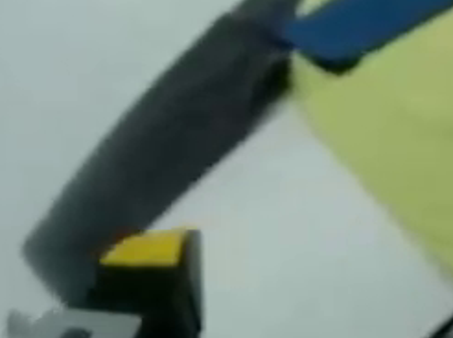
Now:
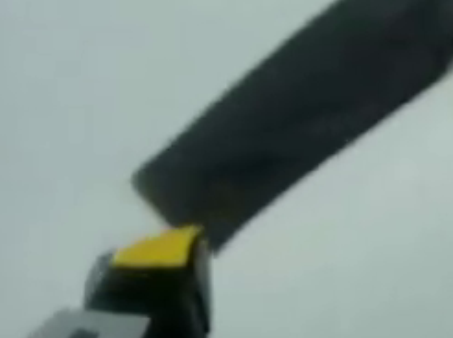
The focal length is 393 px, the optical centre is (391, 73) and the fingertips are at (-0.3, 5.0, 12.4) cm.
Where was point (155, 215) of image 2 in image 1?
[42, 282]
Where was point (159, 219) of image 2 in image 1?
[40, 283]
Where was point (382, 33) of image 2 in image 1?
[175, 111]
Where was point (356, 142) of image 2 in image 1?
[170, 208]
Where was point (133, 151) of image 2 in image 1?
[20, 224]
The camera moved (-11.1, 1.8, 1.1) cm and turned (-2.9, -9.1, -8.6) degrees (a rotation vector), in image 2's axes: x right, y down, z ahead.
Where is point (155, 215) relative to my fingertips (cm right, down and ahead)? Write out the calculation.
In image 1: (42, 282)
Lens distortion: too large to triangulate
Depth ≈ 21.6 cm
Right of the camera ≈ -15.8 cm
Down from the camera ≈ 9.6 cm
From the fingertips = (right, down, depth) − fingertips = (-15.8, 9.6, 21.6) − (-0.3, 5.0, 12.4) = (-15.5, 4.6, 9.2) cm
Between the fingers? no
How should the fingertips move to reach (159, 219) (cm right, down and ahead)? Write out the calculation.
In image 1: (40, 283)
Lens distortion: too large to triangulate
Depth ≈ 21.4 cm
Right of the camera ≈ -15.4 cm
Down from the camera ≈ 9.7 cm
From the fingertips = (right, down, depth) − fingertips = (-15.4, 9.7, 21.4) − (-0.3, 5.0, 12.4) = (-15.1, 4.7, 9.0) cm
Between the fingers? no
